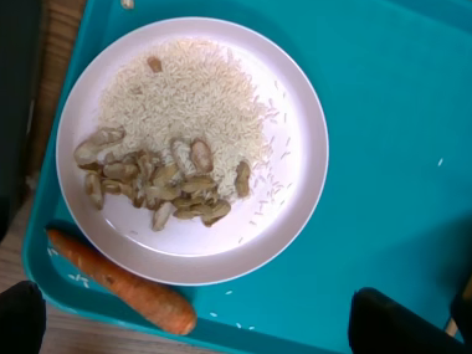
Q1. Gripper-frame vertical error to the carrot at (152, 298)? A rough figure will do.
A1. It's 15 centimeters down in the gripper's frame.

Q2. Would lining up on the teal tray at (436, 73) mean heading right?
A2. Yes

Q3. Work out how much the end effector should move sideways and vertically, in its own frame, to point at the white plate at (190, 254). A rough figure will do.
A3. Go 1 centimeter left and 13 centimeters down.

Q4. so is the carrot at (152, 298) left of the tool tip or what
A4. Yes

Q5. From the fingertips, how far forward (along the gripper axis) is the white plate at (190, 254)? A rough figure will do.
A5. Roughly 18 centimeters ahead of the tips.

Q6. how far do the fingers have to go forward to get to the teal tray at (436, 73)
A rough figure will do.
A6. Roughly 23 centimeters ahead of the tips.

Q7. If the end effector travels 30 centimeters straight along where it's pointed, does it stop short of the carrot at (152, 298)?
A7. No

